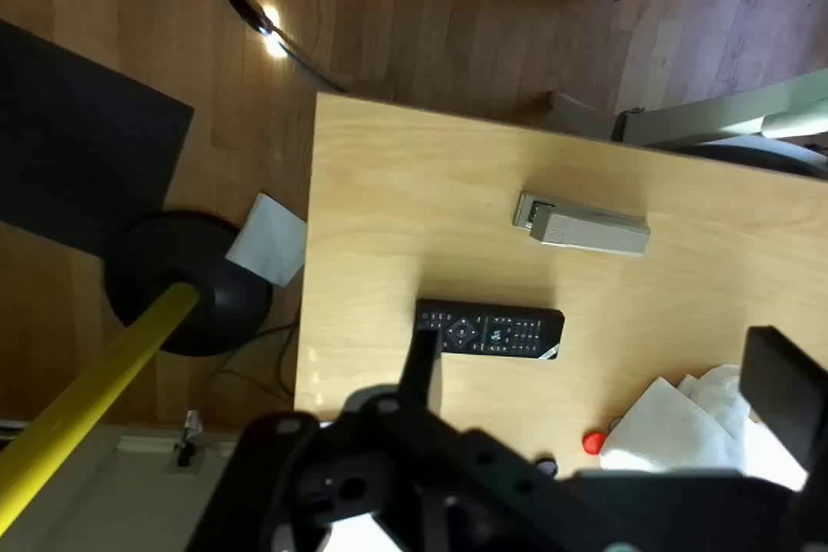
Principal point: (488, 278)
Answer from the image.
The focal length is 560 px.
Express the location of the remote relative to the camera as a 3D vector in m, with the axes being x forward, y right, z down.

(0.587, 0.010, 0.055)

What is the position of the red disc expressed in the camera frame? Axes: x forward, y right, z down. Answer in m.

(0.686, 0.132, 0.195)

